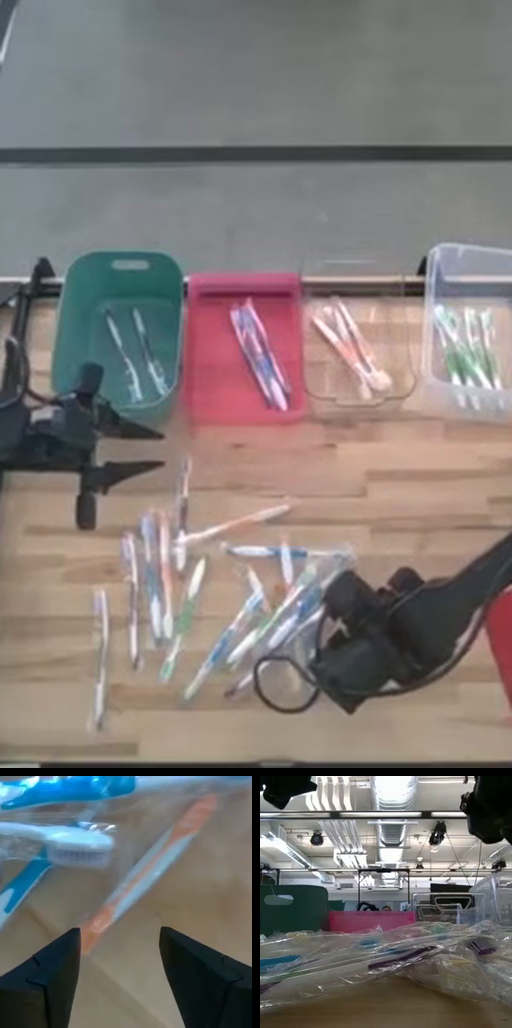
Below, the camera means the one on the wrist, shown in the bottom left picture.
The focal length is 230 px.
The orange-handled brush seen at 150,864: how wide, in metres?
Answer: 0.014 metres
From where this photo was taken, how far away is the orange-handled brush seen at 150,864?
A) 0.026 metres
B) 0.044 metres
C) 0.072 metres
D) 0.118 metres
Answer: D) 0.118 metres
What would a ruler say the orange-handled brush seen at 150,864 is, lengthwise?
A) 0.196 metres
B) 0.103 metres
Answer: B) 0.103 metres
